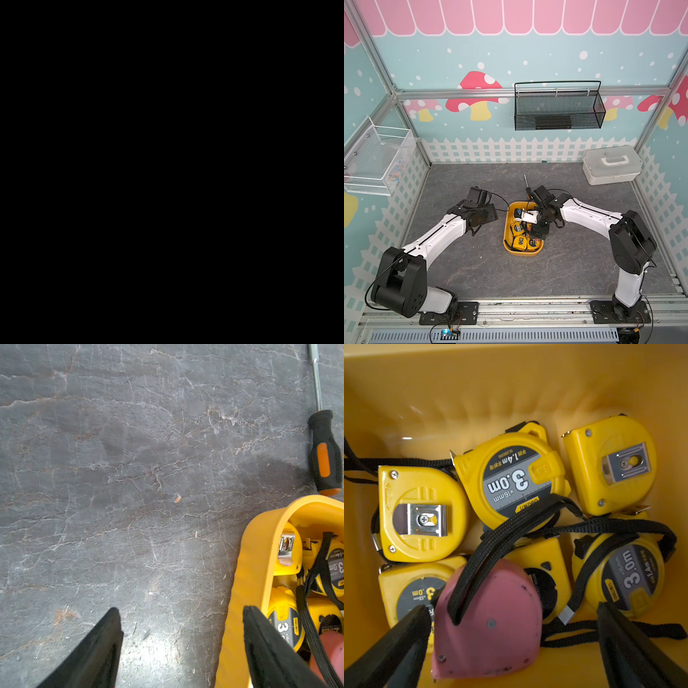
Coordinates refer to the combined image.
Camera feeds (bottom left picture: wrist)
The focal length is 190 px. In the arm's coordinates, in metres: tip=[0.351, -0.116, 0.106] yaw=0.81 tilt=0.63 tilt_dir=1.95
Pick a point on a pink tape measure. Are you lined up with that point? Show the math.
Pink tape measure: at (343, 656)
Where the gripper would land if lowered vertically: (152, 577)
Gap right in the picture ≈ 0.177 m
Gap up in the picture ≈ -0.073 m
Picture right, in the arm's axes = (cos(yaw), sin(yaw)) = (cos(0.81), sin(0.81)) = (0.689, 0.724)
Picture up, in the arm's axes = (-sin(yaw), cos(yaw)) = (-0.724, 0.689)
Move = gap right * picture right + gap up * picture up = 0.177 * (0.689, 0.724) + (-0.073) * (-0.724, 0.689) = (0.175, 0.078) m
Target = tip + move = (0.351, -0.116) + (0.175, 0.078) = (0.526, -0.038) m
Length of the move = sqrt(0.175^2 + 0.078^2) = 0.192 m
Lined up (within 0.02 m)? 0.192 >= 0.02, so no
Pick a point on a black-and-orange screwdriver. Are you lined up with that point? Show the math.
Black-and-orange screwdriver: at (324, 454)
Where the gripper would land if lowered vertically: (152, 577)
Gap right in the picture ≈ 0.195 m
Gap up in the picture ≈ 0.124 m
Picture right, in the arm's axes = (cos(yaw), sin(yaw)) = (cos(0.81), sin(0.81)) = (0.689, 0.724)
Picture up, in the arm's axes = (-sin(yaw), cos(yaw)) = (-0.724, 0.689)
Move = gap right * picture right + gap up * picture up = 0.195 * (0.689, 0.724) + 0.124 * (-0.724, 0.689) = (0.045, 0.227) m
Target = tip + move = (0.351, -0.116) + (0.045, 0.227) = (0.396, 0.111) m
Length of the move = sqrt(0.045^2 + 0.227^2) = 0.231 m
Lined up (within 0.02 m)? 0.231 >= 0.02, so no
